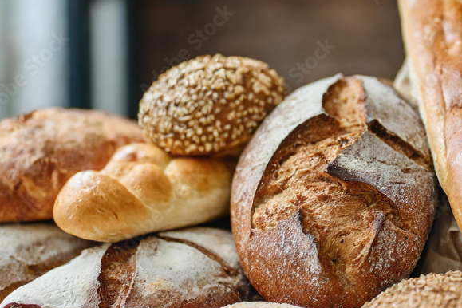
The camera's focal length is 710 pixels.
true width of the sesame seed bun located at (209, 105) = 3.8 inches
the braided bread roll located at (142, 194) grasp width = 3.3 inches
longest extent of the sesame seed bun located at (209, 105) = 5.8 inches
